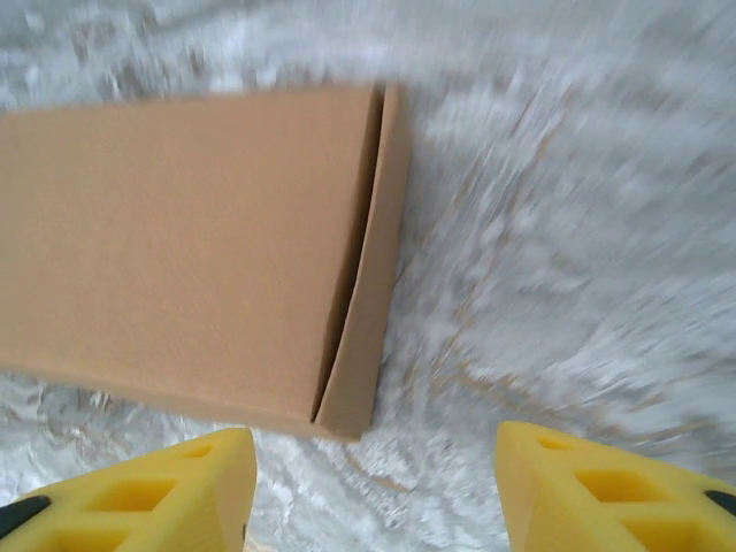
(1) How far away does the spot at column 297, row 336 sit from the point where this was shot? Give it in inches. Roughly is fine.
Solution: It's roughly 7 inches from the lens.
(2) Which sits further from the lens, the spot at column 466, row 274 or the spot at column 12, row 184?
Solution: It would be the spot at column 12, row 184.
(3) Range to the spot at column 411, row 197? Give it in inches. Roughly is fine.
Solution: About 10 inches from the camera.
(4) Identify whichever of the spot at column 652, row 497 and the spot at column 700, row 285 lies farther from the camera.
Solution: The spot at column 700, row 285, it's more distant.
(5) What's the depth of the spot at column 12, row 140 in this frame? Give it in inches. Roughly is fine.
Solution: Its depth is about 11 inches.
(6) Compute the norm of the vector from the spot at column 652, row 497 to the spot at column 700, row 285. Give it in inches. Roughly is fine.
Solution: They're about 7 inches apart.
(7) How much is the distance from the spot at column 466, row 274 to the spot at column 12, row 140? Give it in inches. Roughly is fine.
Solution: Best guess: 12 inches.
